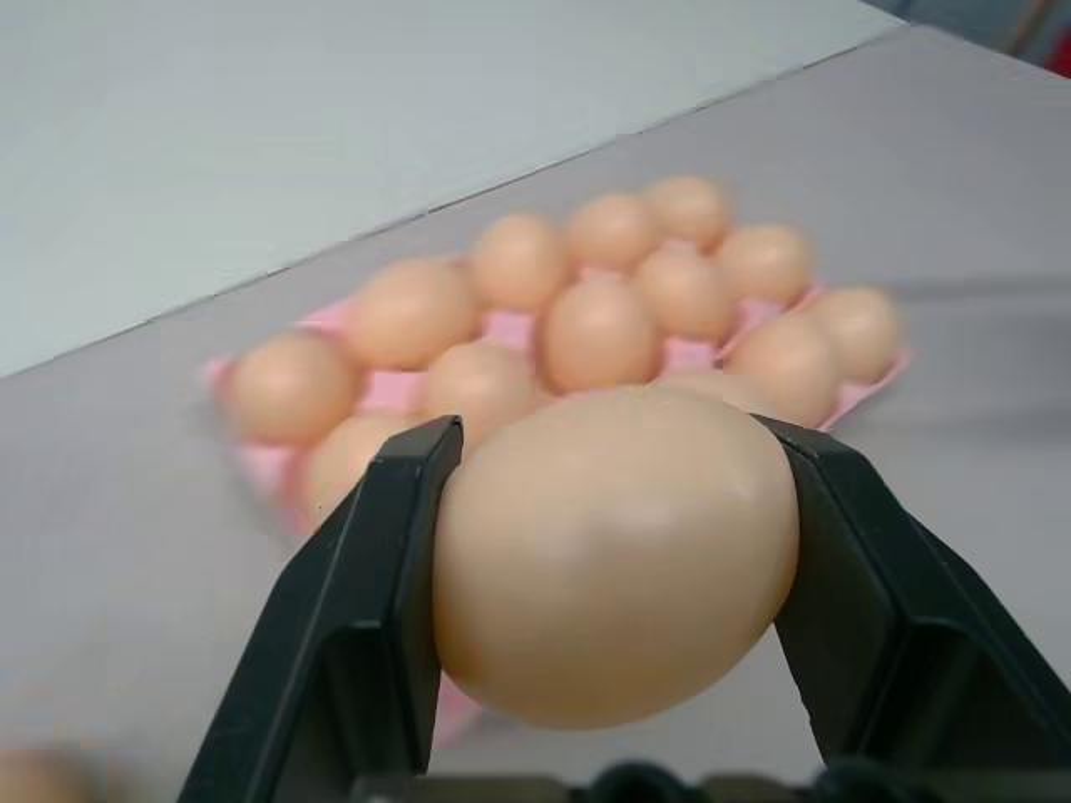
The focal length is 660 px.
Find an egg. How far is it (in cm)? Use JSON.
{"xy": [620, 534], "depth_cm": 7.1}
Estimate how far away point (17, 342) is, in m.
0.22
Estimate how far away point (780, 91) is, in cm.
41.5
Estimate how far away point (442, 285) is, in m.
0.21
